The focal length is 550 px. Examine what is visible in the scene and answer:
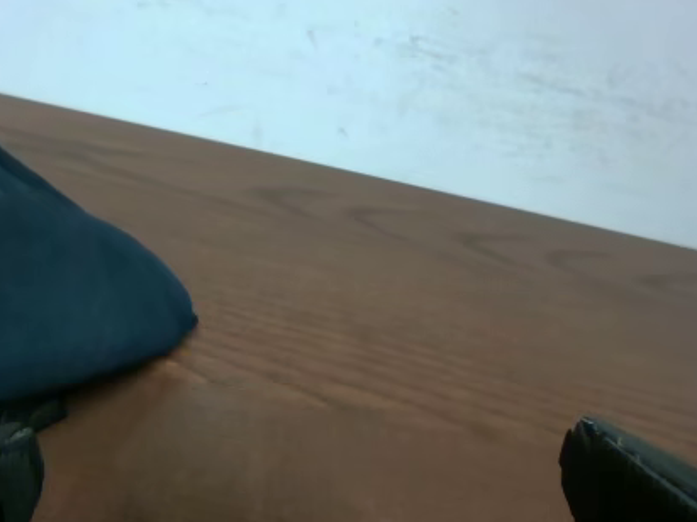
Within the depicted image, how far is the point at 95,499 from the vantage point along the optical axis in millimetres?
239

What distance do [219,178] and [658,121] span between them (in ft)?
1.46

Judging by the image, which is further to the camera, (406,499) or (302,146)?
(302,146)

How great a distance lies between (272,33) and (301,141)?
0.375 feet

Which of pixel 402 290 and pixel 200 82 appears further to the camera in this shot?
pixel 200 82

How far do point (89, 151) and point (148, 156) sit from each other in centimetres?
5.5

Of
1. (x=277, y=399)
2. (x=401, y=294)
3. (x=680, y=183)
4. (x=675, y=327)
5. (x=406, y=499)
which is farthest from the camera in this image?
(x=680, y=183)

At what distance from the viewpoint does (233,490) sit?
0.26 meters

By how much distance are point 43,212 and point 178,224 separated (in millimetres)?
165

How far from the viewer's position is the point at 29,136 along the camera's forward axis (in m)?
0.51

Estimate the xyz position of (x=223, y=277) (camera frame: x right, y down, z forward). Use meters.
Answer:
(-0.093, 0.012, 0.400)

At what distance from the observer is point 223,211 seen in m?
0.48

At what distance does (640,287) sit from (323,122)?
1.162 feet

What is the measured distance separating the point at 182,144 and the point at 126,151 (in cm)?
6.2

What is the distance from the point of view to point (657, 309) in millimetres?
527

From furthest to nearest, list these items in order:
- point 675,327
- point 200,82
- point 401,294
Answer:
point 200,82, point 675,327, point 401,294

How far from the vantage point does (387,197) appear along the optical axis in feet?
1.91

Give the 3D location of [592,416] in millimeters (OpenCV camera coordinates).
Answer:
(161, 103, 379)

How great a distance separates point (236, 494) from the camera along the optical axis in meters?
0.26

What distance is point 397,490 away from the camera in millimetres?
288

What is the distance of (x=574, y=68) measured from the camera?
552 mm

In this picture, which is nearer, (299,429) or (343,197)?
(299,429)

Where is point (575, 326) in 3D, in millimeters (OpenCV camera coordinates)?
(185, 53, 467)
